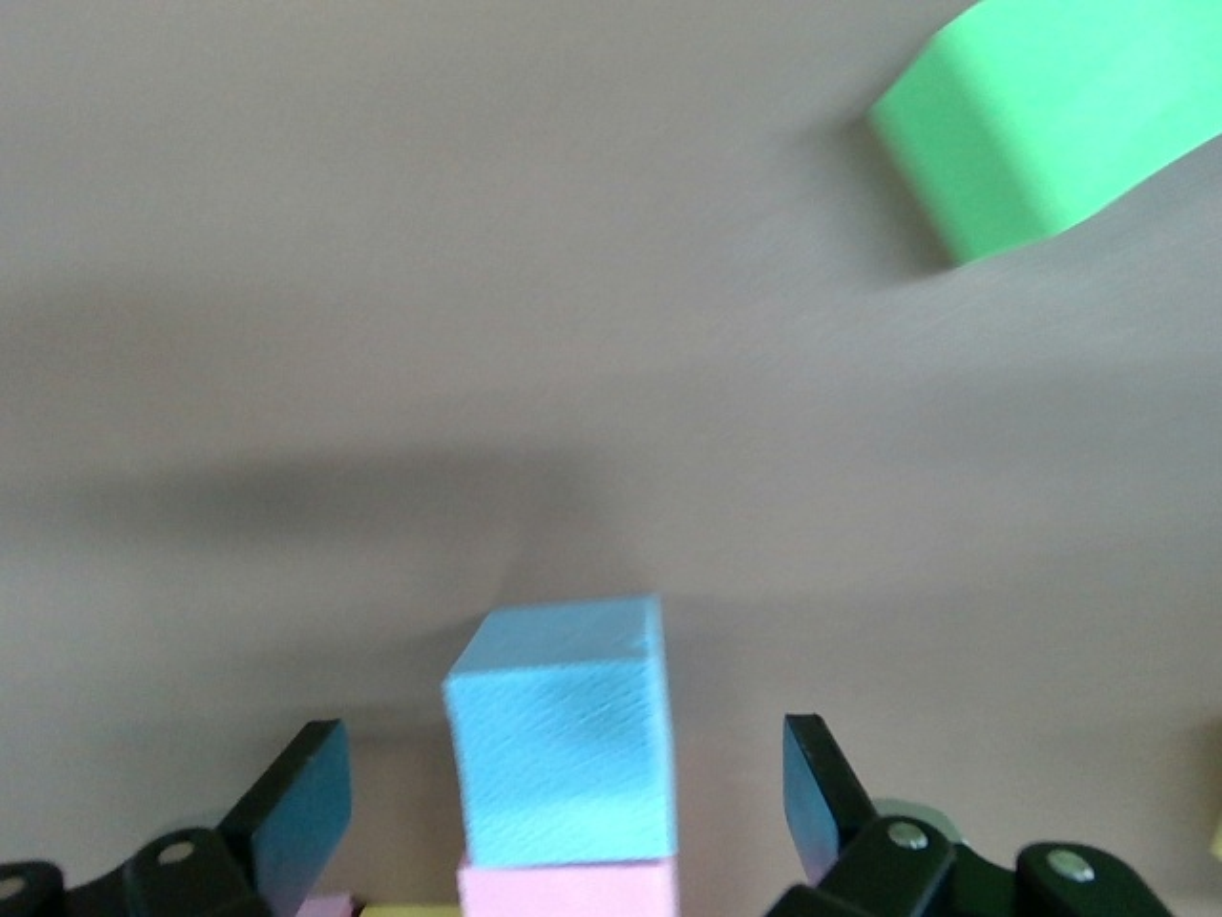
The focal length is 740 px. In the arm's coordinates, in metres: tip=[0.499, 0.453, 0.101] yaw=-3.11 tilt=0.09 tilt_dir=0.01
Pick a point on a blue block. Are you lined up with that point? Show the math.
Blue block: at (566, 755)
Where the gripper would land: (589, 655)
Gap right in the picture ≈ -0.007 m
Gap up in the picture ≈ -0.028 m
Picture right, in the arm's axes = (cos(yaw), sin(yaw)) = (cos(-3.11), sin(-3.11)) = (-1.000, -0.032)
Picture up, in the arm's axes = (-sin(yaw), cos(yaw)) = (0.032, -1.000)
Move = gap right · picture right + gap up · picture up = -0.007 · (-1.000, -0.032) + (-0.028) · (0.032, -1.000) = (0.006, 0.028) m
New position = tip + move = (0.499, 0.453) + (0.006, 0.028) = (0.505, 0.481) m
Length of the move = √(0.006² + 0.028²) = 0.029 m
Lined up (within 0.02 m)? 0.029 ≥ 0.02, so no
